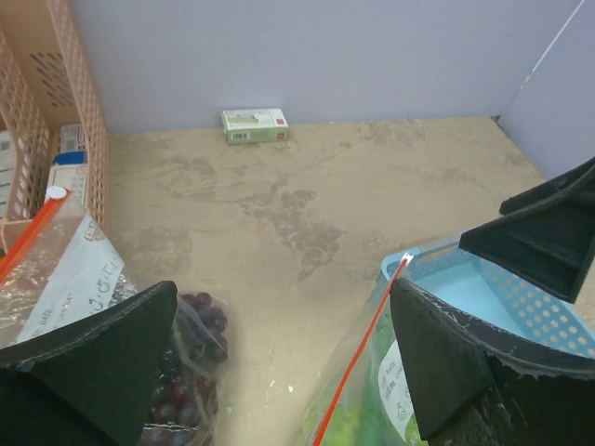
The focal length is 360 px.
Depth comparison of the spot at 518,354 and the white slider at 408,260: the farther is the white slider at 408,260.
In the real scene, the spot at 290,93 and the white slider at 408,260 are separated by 38.7 centimeters, point to point.
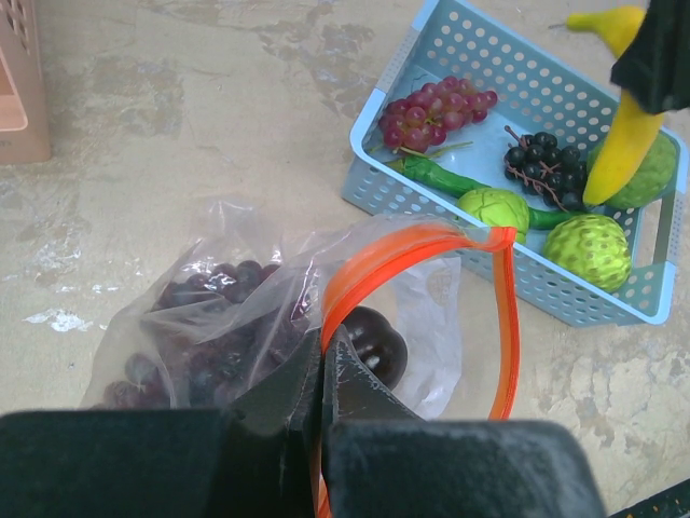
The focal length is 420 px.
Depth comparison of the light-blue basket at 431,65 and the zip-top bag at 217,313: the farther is the light-blue basket.
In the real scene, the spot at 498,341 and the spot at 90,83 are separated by 42.6 centimeters, point to point.
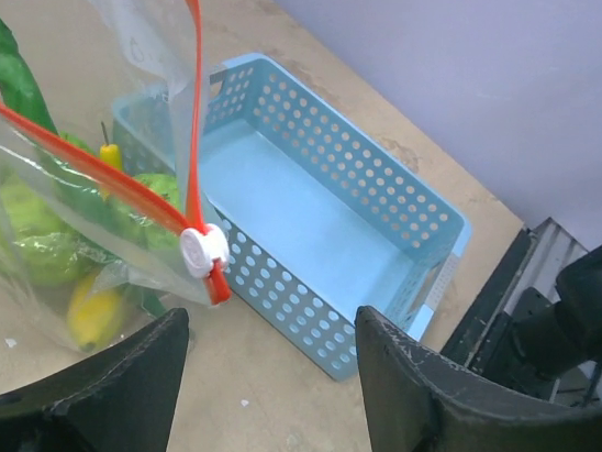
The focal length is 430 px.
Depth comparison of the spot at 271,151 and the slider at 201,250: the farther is the spot at 271,151.
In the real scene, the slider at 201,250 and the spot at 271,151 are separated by 38.1 centimeters, point to point.
